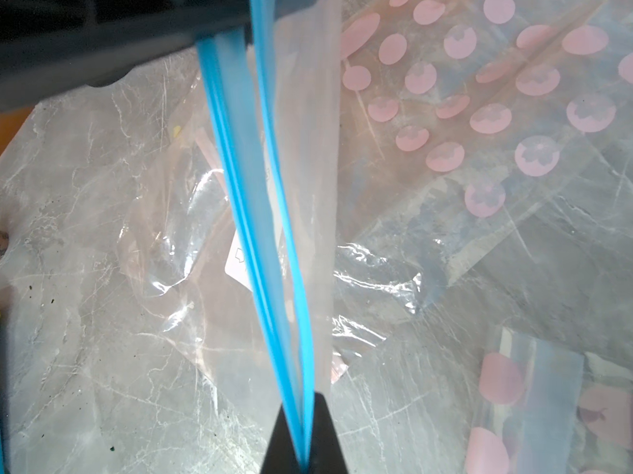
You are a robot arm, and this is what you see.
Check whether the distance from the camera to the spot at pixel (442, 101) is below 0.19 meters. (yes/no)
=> No.
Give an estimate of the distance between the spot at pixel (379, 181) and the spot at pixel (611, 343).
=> Approx. 0.173 meters.
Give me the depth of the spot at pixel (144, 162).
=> Approx. 0.351 meters.
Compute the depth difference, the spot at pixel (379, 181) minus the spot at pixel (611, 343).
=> Approx. 0.067 meters.
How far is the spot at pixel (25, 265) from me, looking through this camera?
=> Approx. 0.353 meters.
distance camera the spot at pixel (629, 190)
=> Approx. 0.223 meters.
